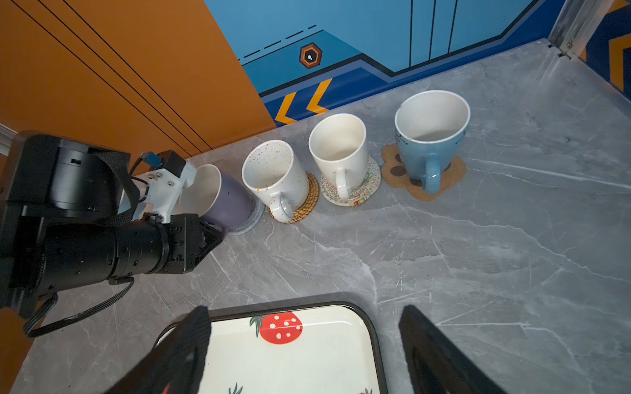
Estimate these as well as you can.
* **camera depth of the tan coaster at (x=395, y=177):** 36.4 centimetres
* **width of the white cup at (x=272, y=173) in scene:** 7.9 centimetres
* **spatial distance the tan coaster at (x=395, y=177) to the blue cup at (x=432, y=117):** 9.9 centimetres
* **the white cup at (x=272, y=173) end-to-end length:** 11.8 centimetres
